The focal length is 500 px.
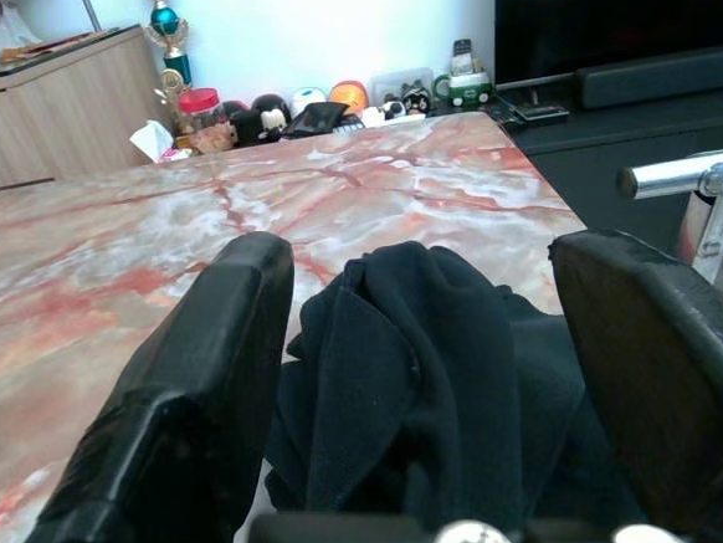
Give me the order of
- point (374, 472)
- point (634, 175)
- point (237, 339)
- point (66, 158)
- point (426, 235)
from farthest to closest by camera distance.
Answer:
point (66, 158)
point (426, 235)
point (634, 175)
point (374, 472)
point (237, 339)

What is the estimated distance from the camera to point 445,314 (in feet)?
0.600

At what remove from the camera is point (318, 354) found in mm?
194

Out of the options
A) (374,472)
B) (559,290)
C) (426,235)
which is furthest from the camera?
(426,235)

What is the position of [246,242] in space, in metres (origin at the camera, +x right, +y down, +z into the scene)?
(-0.021, -0.005, 0.088)

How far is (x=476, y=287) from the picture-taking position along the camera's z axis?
0.191 meters

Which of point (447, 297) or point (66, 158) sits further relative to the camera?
point (66, 158)

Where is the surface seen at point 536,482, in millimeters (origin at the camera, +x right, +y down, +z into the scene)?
(53, 64, 154)

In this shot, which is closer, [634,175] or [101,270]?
[634,175]

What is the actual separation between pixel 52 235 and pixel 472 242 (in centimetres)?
46.9

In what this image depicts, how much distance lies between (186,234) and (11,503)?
0.294m

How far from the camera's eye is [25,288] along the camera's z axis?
1.508 feet

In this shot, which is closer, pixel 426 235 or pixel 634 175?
pixel 634 175

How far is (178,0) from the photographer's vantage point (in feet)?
3.863

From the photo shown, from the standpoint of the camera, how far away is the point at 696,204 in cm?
32.4

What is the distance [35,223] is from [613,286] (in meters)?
0.692

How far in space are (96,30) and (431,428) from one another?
1413 mm

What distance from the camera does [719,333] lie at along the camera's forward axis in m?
0.062

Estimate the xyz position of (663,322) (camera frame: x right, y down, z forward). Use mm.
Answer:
(40, 7, 67)

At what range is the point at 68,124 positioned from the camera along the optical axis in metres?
0.985

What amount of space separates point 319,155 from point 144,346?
602mm

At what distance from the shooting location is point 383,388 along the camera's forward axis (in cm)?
16.6

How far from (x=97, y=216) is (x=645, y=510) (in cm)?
63.5
